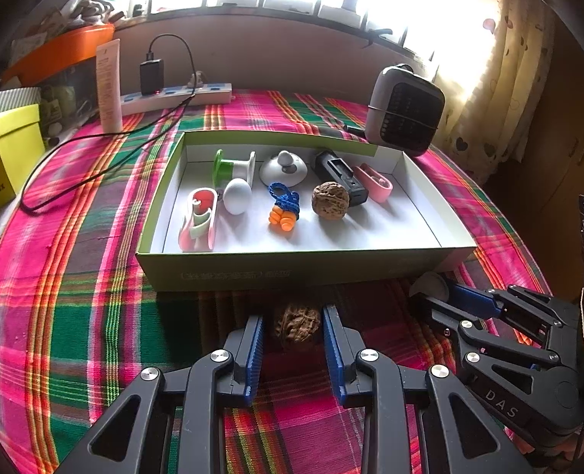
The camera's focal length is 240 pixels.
**Question:** In terms of distance to the camera, which is greater: the box near (293, 271) or the spot at pixel (218, 171)?
(a) the box near (293, 271)
(b) the spot at pixel (218, 171)
**Answer:** b

**Question:** camera to the spot at pixel (321, 102) longer than camera to the spot at pixel (248, 293)?
(a) Yes
(b) No
**Answer:** a

**Question:** distance the box near (293, 271) and the spot at pixel (115, 121)
(a) 7.8 in
(b) 4.7 in
(c) 13.0 in
**Answer:** c

